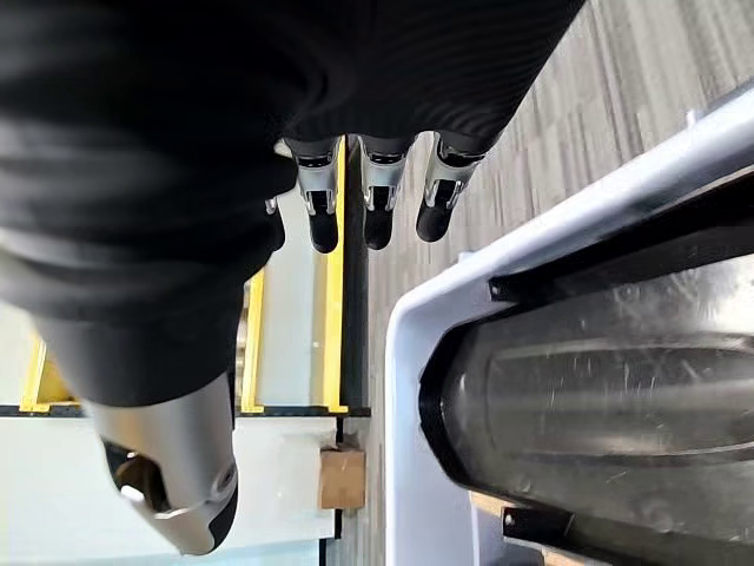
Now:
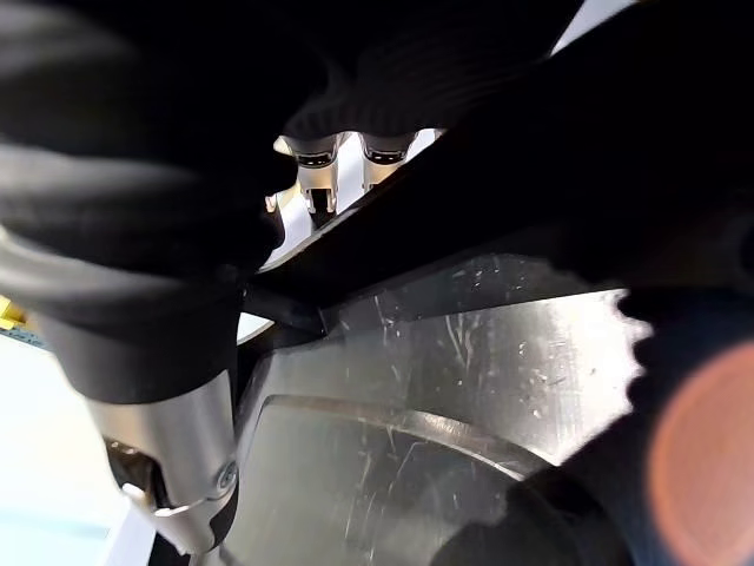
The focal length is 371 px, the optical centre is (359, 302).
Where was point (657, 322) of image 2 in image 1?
out of view
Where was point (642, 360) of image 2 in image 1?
out of view
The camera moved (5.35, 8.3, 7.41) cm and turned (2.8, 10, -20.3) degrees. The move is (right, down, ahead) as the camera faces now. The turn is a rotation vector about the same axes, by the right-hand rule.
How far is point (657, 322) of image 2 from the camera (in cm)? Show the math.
Match in image 1: out of view, so can't triangulate
Depth ≈ 8.8 cm
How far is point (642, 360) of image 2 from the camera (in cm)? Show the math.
Match in image 1: out of view, so can't triangulate
Depth ≈ 8.8 cm
